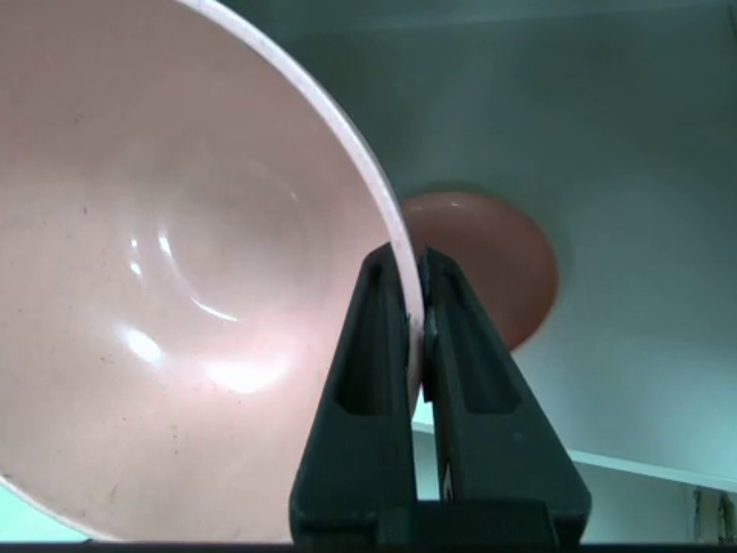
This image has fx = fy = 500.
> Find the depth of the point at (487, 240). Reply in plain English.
Roughly 36.7 cm.
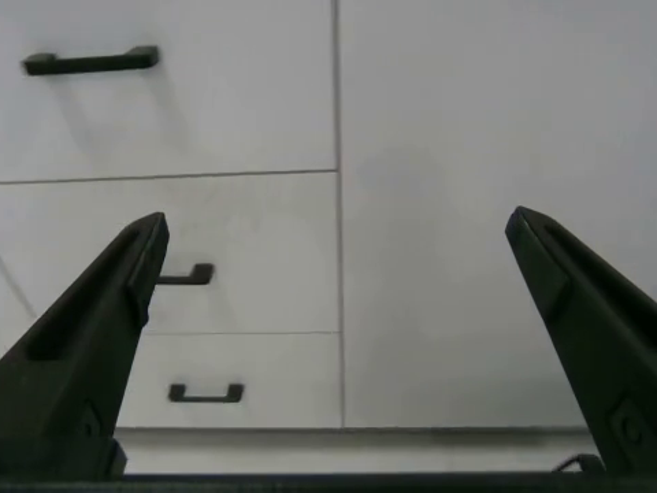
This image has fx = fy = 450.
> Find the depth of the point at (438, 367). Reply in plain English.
Roughly 56.3 cm.
